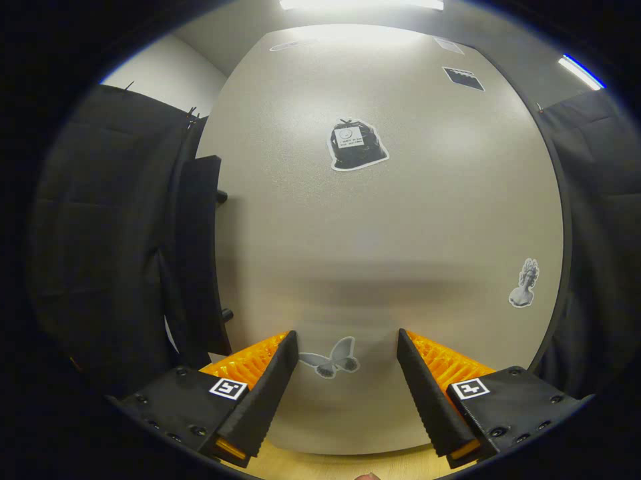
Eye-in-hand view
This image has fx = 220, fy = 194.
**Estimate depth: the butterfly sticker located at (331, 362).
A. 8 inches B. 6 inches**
B.

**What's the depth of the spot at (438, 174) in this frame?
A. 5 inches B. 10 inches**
A.

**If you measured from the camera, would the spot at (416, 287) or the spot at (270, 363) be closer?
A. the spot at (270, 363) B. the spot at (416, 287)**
A.

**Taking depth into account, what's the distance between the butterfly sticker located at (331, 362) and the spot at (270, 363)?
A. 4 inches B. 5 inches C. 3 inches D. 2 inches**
C.

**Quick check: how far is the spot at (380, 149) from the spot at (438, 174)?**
2 inches

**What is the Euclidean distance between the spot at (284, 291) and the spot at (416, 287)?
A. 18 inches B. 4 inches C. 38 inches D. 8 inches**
B.

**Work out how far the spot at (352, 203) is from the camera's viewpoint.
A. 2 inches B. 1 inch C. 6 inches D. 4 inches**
C.

